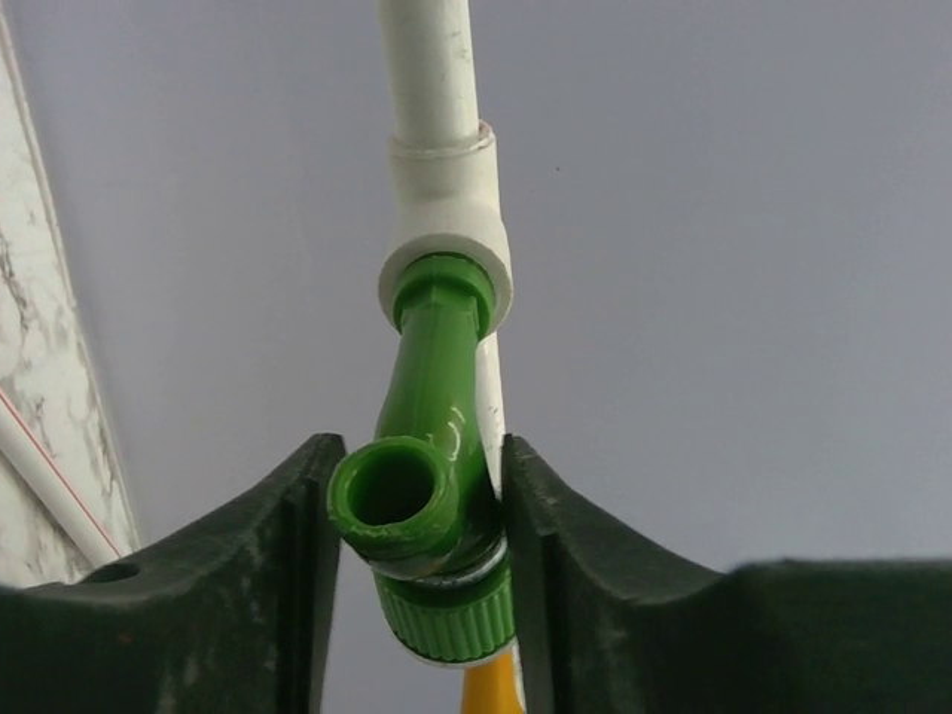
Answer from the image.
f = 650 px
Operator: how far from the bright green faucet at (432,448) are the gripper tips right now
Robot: About 40 mm.
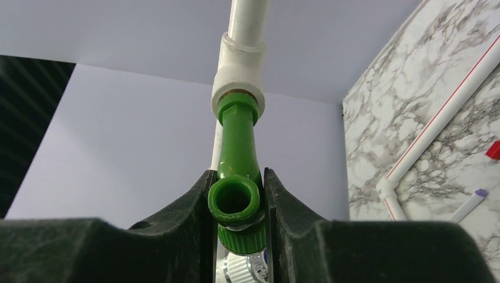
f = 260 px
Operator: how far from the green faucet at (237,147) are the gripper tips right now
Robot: About 20 mm.
